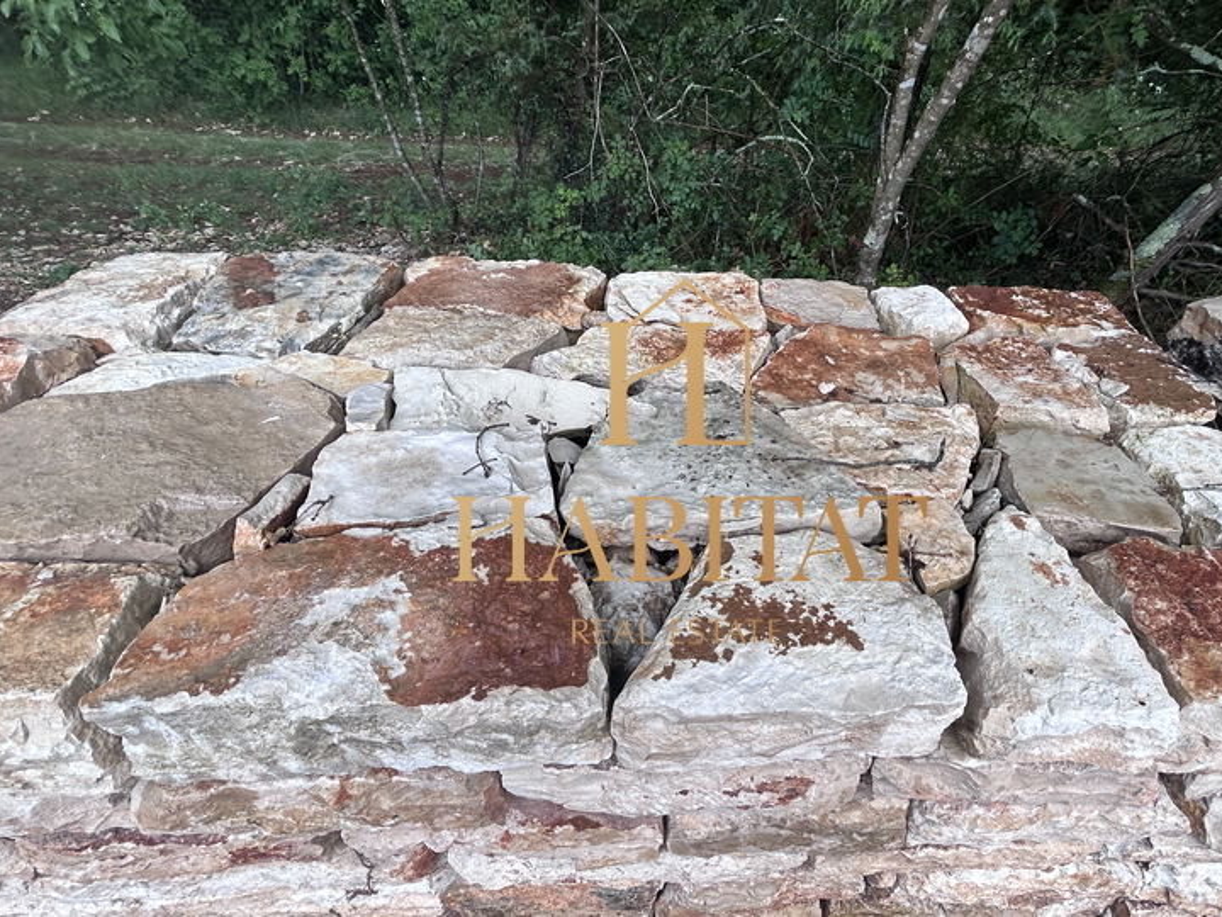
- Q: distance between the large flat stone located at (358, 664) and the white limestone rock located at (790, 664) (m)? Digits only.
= 0.460
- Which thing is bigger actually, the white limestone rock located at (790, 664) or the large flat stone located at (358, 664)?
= large flat stone
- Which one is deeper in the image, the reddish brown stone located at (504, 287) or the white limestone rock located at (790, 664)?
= reddish brown stone
